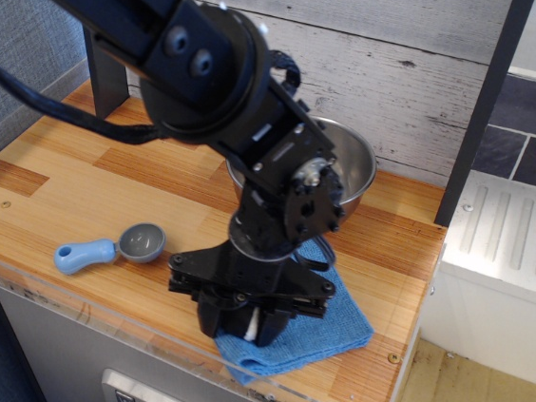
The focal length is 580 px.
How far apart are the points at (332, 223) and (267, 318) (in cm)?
9.6
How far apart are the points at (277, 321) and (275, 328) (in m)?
0.009
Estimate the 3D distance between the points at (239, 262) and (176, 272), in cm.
5.0
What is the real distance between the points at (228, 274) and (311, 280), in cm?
5.1
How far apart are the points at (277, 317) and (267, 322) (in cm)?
1.0
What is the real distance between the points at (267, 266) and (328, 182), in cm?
7.6
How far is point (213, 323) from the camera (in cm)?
37.7
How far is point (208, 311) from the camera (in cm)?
36.4
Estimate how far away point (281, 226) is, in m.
0.292
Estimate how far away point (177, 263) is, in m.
0.349
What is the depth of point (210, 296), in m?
0.355
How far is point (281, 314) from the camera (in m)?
0.356
